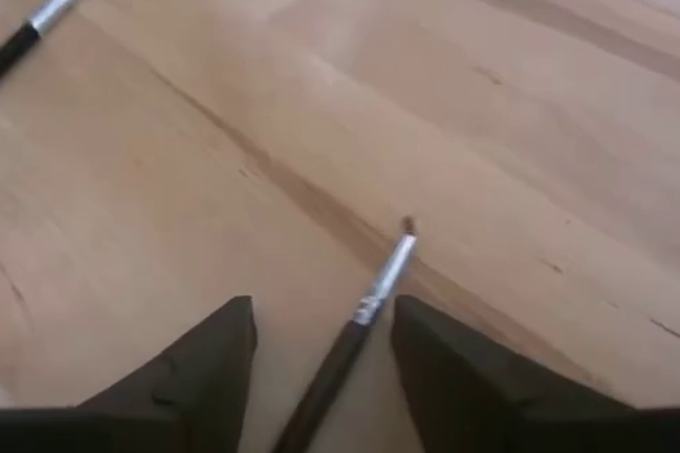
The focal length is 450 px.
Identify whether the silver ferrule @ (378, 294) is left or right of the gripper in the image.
Right.
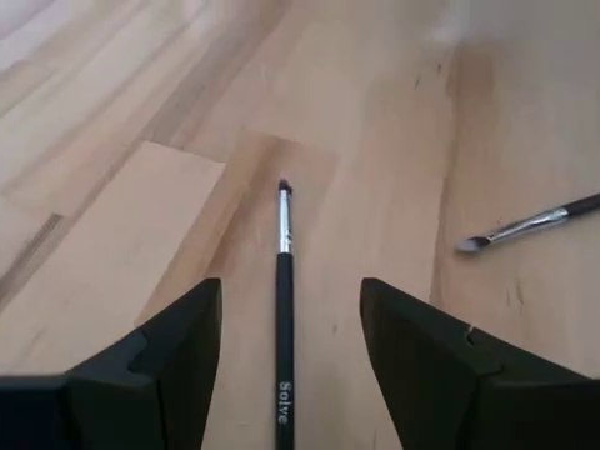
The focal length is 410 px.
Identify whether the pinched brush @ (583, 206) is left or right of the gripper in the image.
Right.
